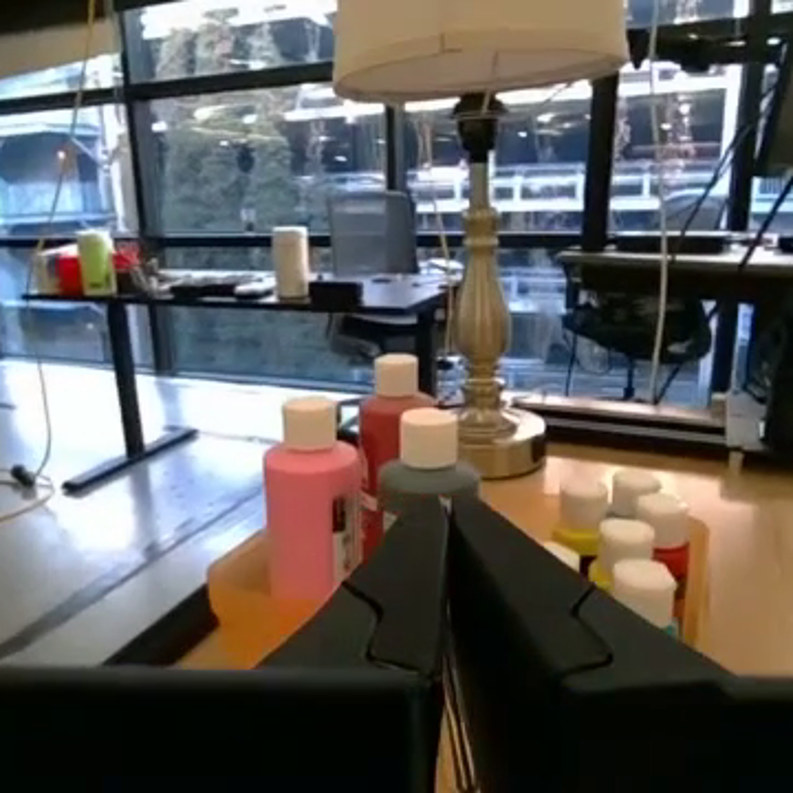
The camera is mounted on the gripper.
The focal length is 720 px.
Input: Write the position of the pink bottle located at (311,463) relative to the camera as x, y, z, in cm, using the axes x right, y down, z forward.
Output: -3.1, 3.0, 35.3
